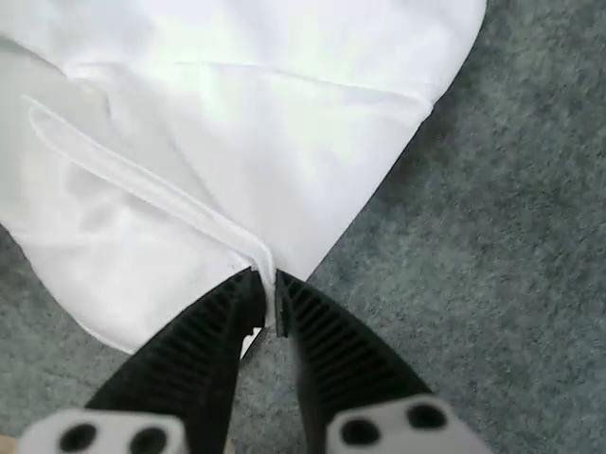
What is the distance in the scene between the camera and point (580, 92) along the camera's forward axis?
0.668 feet

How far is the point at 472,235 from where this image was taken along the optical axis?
0.730ft

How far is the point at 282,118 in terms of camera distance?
19.0 cm

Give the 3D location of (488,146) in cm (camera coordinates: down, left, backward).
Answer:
(-3.6, -9.2, -20.9)

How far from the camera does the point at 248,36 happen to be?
0.597ft

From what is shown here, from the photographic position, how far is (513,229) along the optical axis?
0.730 ft

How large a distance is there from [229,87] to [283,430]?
194 mm

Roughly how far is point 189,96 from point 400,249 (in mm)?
127

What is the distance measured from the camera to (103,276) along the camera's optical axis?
20.5 cm

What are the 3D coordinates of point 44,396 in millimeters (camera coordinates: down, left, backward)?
(98, 141, -241)

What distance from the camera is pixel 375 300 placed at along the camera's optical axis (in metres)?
0.231

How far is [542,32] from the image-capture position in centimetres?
19.5

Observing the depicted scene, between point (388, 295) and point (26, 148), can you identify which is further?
point (388, 295)

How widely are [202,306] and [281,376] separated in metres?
0.149

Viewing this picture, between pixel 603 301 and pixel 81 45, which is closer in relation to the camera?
pixel 81 45

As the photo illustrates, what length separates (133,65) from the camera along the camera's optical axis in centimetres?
18.7

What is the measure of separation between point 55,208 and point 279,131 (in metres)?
0.108

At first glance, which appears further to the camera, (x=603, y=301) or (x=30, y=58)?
(x=603, y=301)

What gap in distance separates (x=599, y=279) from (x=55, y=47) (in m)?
0.291

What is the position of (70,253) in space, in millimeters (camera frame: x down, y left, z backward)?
(15, 106, -202)

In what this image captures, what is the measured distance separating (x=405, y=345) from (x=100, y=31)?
21.5 centimetres
